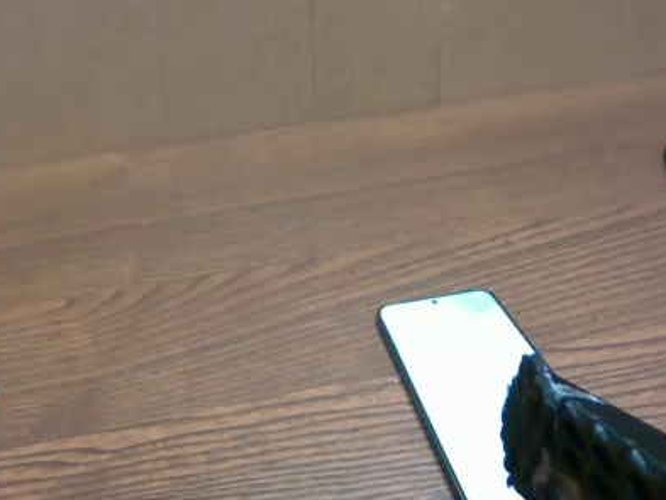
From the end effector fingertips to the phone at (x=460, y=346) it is 25.9 centimetres.
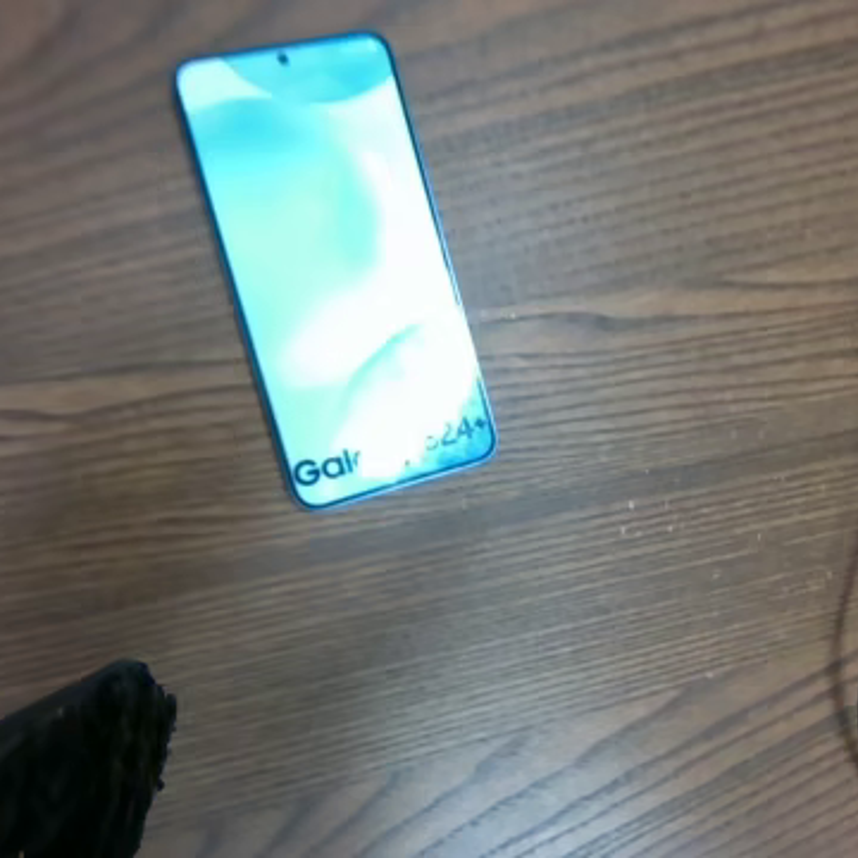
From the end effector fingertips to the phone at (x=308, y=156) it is 23.1 centimetres.
